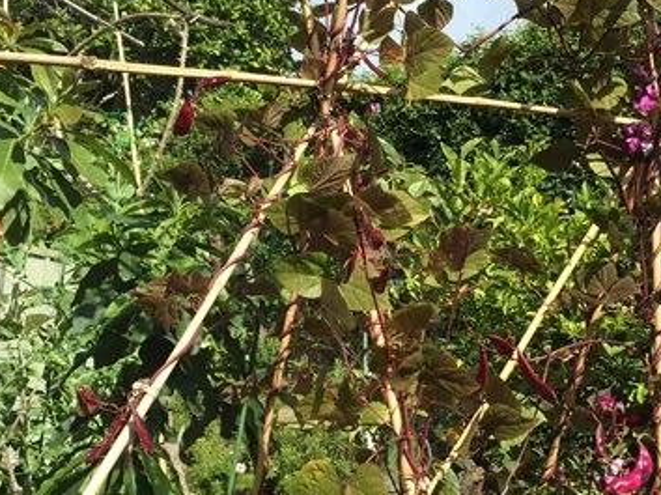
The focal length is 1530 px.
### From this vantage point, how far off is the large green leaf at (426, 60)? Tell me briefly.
1.96 meters.

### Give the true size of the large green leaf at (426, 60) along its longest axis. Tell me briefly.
Roughly 0.09 meters at its longest.

